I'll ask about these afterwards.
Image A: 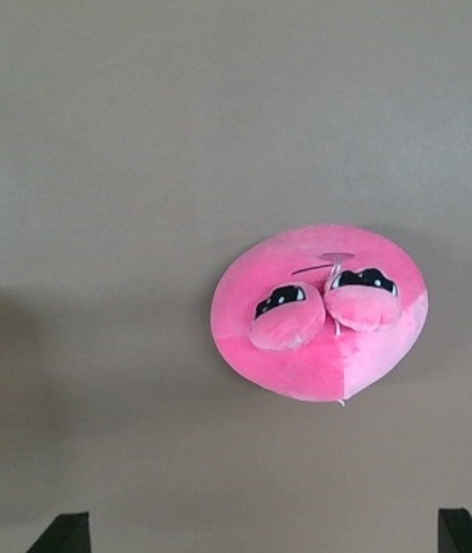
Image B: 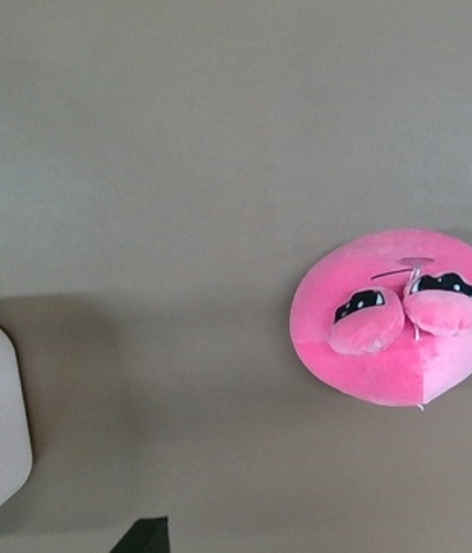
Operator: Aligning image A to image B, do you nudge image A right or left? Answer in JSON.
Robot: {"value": "right"}
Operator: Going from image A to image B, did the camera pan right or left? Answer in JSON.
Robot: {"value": "left"}
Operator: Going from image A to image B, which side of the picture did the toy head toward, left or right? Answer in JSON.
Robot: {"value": "right"}
